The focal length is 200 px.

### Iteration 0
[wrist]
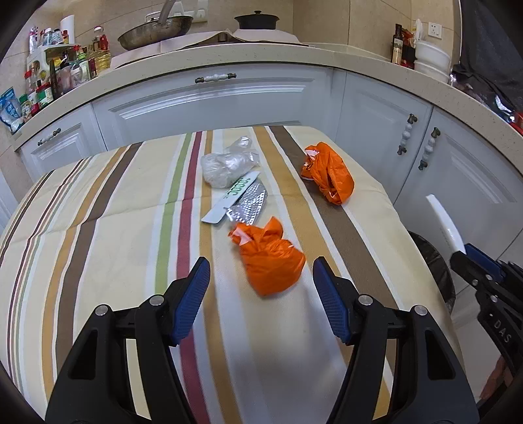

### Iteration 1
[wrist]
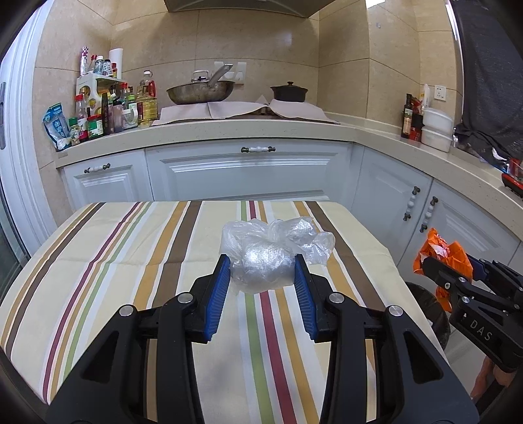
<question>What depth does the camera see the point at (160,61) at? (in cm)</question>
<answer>82.0 centimeters.</answer>
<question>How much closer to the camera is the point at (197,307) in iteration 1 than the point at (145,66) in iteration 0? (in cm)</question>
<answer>29.5 centimeters.</answer>
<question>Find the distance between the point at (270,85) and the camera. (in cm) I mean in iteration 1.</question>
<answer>107.1 centimeters.</answer>
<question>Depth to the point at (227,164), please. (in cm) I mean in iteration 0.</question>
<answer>21.4 centimeters.</answer>
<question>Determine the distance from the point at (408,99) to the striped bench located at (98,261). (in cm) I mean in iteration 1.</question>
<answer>128.0 centimeters.</answer>
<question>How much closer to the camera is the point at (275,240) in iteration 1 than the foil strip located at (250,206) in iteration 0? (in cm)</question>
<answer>6.6 centimeters.</answer>
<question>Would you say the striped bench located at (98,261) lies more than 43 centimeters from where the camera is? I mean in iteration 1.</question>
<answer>No.</answer>
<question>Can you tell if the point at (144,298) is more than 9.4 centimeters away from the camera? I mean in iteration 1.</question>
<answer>Yes.</answer>
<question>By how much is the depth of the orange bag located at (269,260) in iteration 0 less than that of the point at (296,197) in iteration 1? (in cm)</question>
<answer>69.8 centimeters.</answer>
